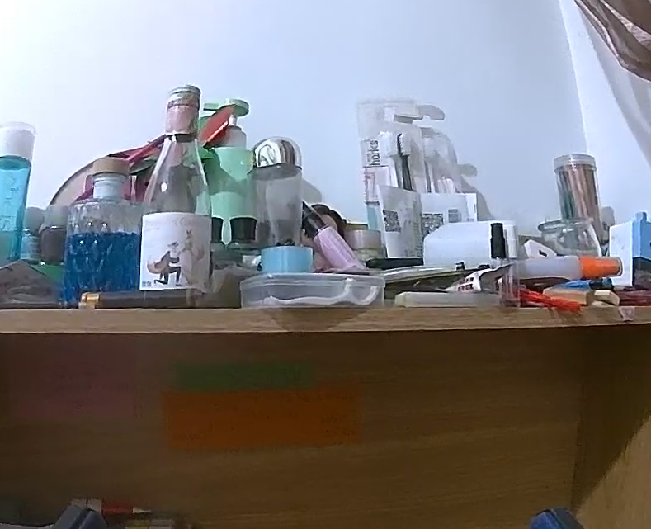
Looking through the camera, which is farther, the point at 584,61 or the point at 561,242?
the point at 584,61

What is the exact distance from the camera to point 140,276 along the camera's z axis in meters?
0.338

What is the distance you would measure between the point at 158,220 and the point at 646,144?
57.8 centimetres

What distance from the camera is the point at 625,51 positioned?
0.408 metres

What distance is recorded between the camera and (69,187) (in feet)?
1.590

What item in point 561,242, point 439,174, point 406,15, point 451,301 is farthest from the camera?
point 406,15

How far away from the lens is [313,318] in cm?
31.7

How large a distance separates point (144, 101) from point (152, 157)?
107mm

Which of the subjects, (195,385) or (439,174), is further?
(439,174)

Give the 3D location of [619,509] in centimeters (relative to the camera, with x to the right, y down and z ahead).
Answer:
(36.1, 27.7, 48.6)

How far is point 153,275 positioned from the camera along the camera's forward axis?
0.332 meters

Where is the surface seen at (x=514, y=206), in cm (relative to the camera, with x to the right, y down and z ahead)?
(24.2, -8.2, 62.5)

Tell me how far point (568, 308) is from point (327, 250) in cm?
21.1

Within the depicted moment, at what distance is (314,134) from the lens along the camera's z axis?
0.574 m

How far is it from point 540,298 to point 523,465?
0.311m

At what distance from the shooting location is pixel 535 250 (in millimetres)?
466

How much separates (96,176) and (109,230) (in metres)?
0.052

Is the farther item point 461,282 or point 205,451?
point 205,451

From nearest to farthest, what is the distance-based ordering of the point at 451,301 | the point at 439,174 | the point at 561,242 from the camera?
1. the point at 451,301
2. the point at 561,242
3. the point at 439,174

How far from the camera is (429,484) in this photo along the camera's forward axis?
544mm

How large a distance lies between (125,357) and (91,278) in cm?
18.6

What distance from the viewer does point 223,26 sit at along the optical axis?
1.846 ft

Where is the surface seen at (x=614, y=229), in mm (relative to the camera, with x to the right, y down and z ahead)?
(317, -52, 499)
